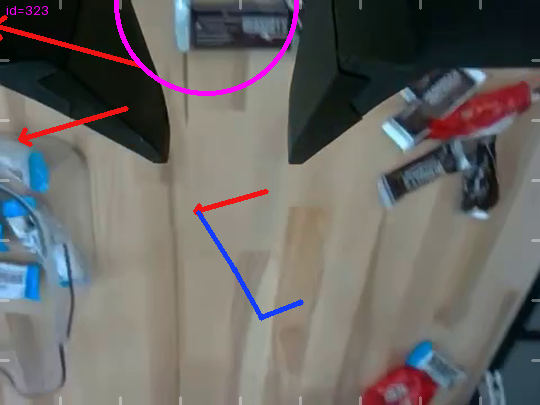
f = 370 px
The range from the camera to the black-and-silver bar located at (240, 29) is 0.245 meters.
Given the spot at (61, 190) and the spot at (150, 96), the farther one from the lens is the spot at (61, 190).
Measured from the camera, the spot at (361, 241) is 0.347 meters away.
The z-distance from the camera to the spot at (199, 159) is 0.292 meters.
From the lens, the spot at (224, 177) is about 0.302 meters away.
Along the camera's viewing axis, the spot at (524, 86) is 0.279 meters out.
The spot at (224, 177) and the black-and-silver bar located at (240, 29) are 0.112 meters apart.
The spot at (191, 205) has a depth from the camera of 0.309 meters.
